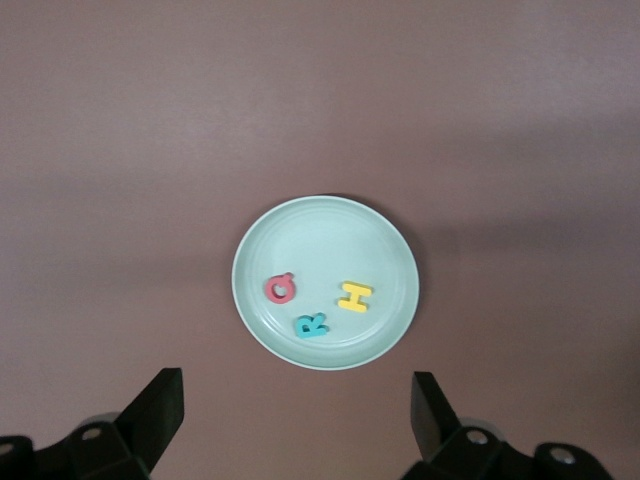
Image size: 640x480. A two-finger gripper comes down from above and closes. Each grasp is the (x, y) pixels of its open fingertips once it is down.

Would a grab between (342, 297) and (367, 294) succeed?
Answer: No

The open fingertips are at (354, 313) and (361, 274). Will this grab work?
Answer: Yes

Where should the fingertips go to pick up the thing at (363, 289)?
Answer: [[352, 314], [357, 273]]

